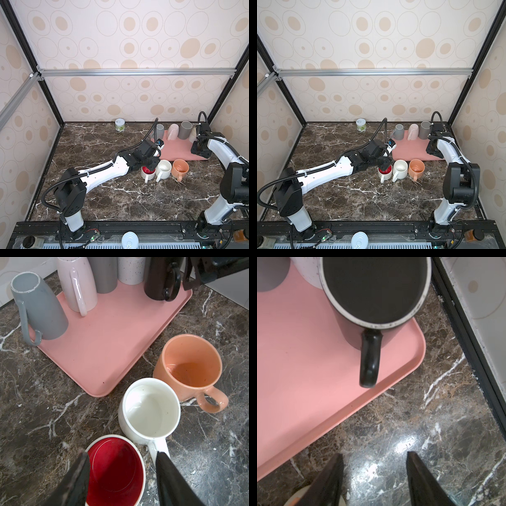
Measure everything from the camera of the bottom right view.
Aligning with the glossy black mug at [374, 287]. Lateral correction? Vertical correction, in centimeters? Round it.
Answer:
0 cm to the right / 10 cm up
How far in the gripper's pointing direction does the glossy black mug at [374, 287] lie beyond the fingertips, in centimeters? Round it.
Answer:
5 cm
